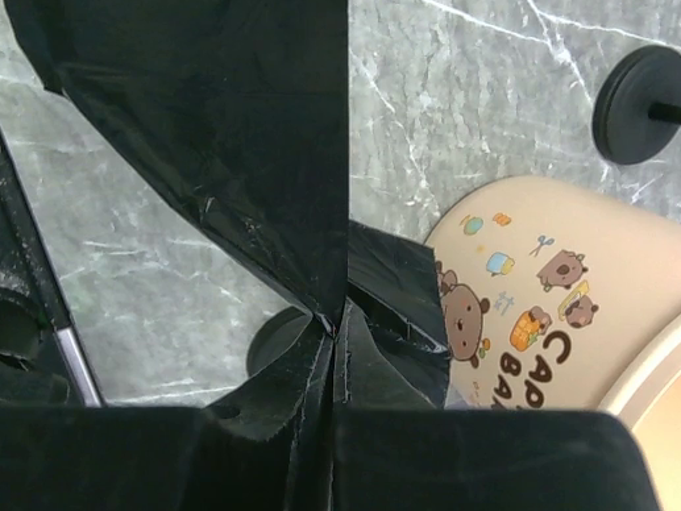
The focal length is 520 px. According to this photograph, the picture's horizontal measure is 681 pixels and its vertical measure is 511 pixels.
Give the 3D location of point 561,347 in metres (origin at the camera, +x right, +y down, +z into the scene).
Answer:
(0.135, 0.056, 0.311)

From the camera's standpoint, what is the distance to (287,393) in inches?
3.24

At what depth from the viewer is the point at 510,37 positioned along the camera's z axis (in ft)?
1.37

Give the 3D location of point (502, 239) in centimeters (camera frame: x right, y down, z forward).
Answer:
(12.3, -1.2, 38.8)

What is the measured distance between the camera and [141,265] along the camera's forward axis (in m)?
0.39

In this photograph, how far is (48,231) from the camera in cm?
35.2

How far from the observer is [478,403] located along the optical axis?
0.39 m

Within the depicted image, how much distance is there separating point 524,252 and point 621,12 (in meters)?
0.26

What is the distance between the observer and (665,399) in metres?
0.44

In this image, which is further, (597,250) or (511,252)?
(511,252)

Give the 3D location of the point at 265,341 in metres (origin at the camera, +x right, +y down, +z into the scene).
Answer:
(-0.064, 0.074, 0.447)

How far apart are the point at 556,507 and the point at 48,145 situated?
0.37 metres

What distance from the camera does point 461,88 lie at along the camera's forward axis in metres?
0.42

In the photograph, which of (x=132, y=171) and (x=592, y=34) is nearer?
(x=132, y=171)

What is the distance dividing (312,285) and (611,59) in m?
0.48

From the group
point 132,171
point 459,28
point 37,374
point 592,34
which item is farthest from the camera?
point 592,34

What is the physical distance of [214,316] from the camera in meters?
0.43

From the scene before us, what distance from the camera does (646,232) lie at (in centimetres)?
33.4

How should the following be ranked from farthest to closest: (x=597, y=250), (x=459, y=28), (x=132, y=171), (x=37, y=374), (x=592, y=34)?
(x=592, y=34) → (x=459, y=28) → (x=132, y=171) → (x=597, y=250) → (x=37, y=374)

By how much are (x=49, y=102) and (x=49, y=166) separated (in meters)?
0.04

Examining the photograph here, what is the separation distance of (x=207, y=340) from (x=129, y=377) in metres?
0.07

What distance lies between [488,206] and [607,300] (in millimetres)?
146

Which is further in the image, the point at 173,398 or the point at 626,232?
the point at 173,398
